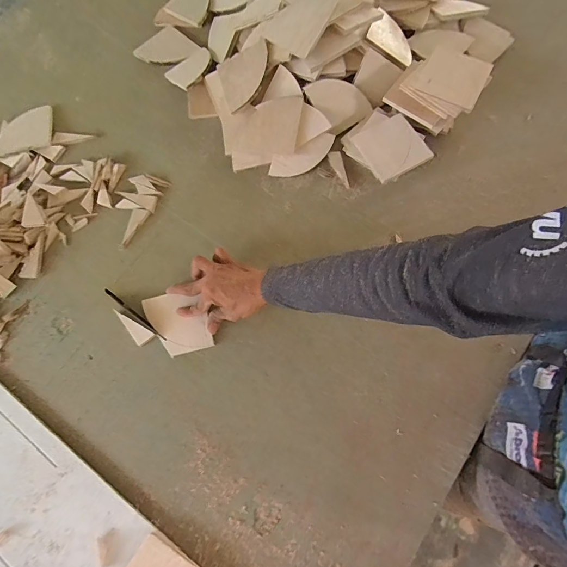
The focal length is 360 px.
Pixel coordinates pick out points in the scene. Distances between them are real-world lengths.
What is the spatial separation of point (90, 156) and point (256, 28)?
14.95 inches

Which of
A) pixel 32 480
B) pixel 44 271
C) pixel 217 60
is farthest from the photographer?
pixel 217 60

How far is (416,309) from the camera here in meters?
0.366

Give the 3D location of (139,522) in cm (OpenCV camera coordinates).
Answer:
(-19.8, 32.7, 49.1)

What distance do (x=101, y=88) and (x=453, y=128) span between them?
2.235 ft

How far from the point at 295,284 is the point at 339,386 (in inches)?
7.43

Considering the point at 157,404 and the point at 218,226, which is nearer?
the point at 157,404

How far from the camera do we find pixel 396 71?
652 mm

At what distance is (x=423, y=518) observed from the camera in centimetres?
48.9

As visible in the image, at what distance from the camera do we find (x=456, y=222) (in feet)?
1.932

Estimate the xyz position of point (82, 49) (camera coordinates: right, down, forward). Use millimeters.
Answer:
(-413, -482, 738)

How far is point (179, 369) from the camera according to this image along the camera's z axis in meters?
0.556

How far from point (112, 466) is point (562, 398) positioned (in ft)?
1.915

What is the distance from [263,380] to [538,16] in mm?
903

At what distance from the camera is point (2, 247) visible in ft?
1.899

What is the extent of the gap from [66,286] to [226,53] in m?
0.519

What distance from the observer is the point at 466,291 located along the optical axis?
1.036 feet

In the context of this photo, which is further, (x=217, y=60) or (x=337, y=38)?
(x=217, y=60)

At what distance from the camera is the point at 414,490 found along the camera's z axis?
19.69 inches

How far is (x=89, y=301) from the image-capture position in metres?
0.585

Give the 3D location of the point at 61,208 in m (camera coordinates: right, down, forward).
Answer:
(-0.386, -0.131, 0.621)

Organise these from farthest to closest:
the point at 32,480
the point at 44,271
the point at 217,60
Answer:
the point at 217,60
the point at 44,271
the point at 32,480

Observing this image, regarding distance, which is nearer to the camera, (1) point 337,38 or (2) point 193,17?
(1) point 337,38
